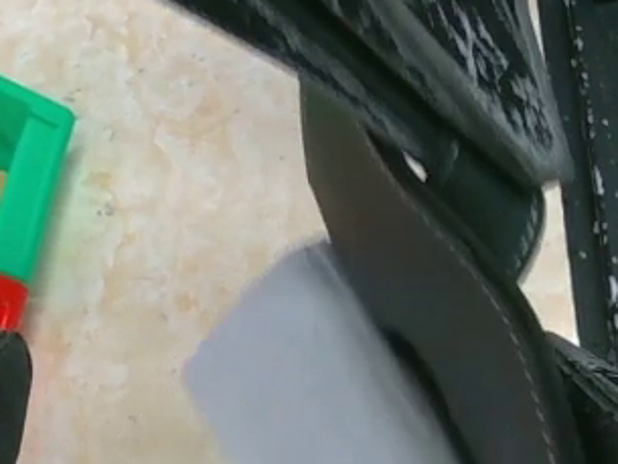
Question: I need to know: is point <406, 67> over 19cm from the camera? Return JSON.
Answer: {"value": false}

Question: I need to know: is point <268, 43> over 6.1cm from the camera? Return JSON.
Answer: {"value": true}

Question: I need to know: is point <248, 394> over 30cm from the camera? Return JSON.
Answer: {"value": false}

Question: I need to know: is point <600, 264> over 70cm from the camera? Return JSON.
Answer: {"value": false}

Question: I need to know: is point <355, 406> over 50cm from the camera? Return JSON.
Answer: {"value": false}

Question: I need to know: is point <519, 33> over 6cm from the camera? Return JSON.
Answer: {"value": true}

